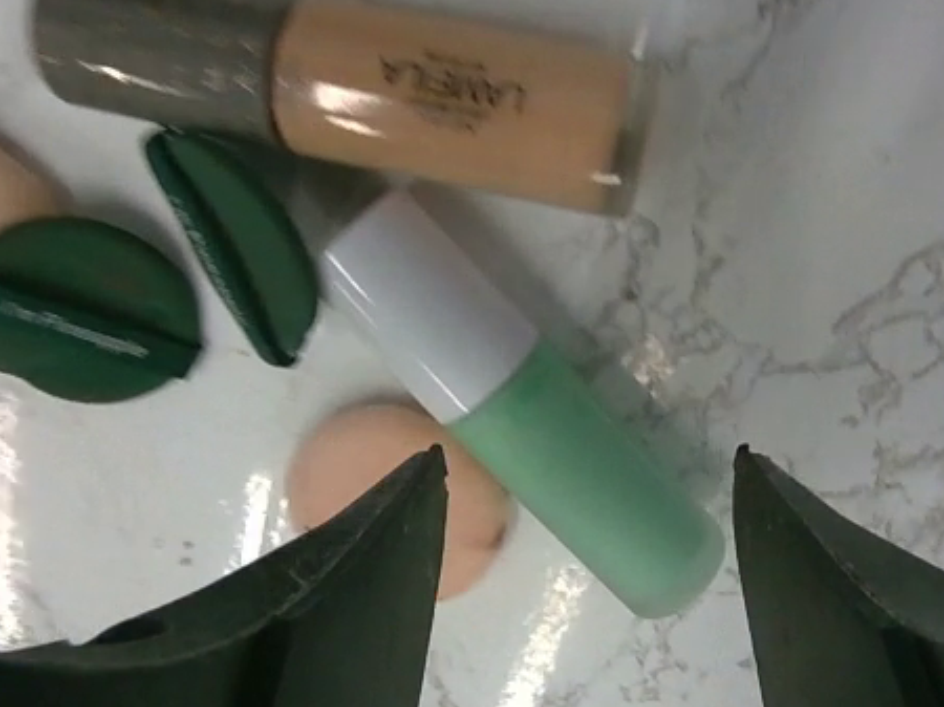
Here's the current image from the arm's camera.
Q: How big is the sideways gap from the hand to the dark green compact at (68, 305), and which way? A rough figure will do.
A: Just about 5 in to the left.
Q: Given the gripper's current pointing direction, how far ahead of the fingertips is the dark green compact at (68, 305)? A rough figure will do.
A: 2 in from the fingertips.
